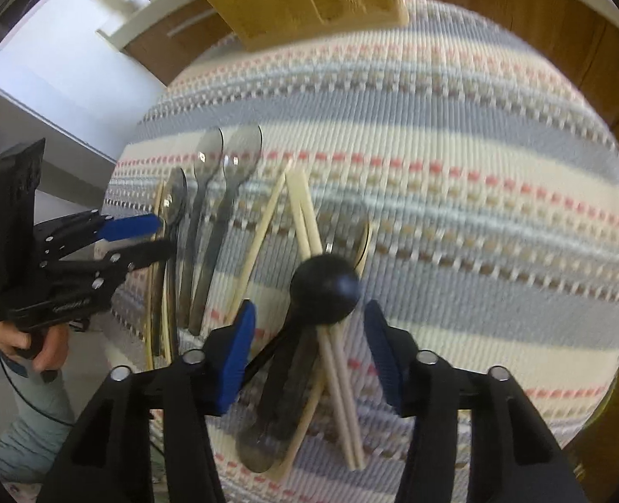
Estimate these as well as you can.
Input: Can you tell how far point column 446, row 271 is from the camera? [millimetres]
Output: 133
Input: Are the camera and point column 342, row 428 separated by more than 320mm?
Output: No
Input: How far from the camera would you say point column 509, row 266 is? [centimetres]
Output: 11.9
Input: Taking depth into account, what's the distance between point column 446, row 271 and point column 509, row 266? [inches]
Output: 1.6
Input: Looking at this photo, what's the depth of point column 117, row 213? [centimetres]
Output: 26.0
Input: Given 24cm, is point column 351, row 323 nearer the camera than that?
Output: Yes
